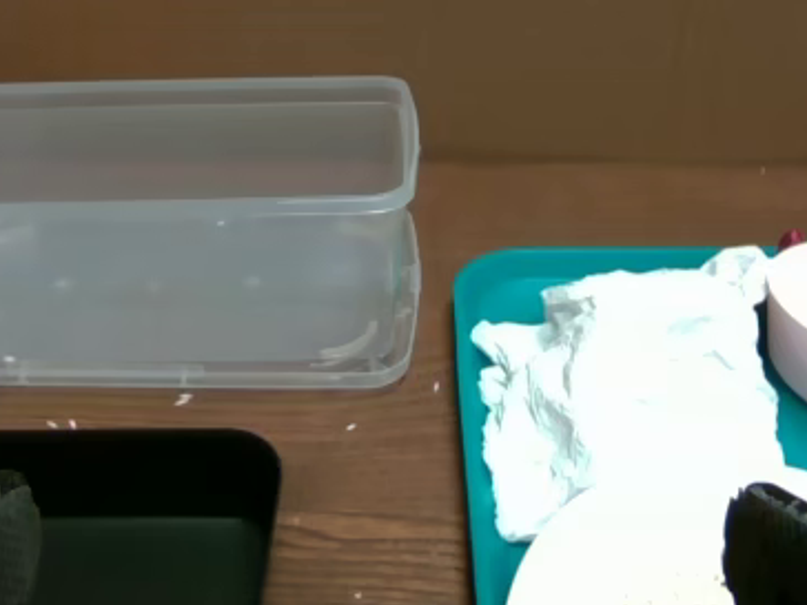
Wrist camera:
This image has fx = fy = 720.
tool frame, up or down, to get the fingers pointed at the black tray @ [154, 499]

Down

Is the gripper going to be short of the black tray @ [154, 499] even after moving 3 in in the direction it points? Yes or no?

Yes

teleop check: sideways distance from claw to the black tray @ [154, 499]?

Left by 3.7 in

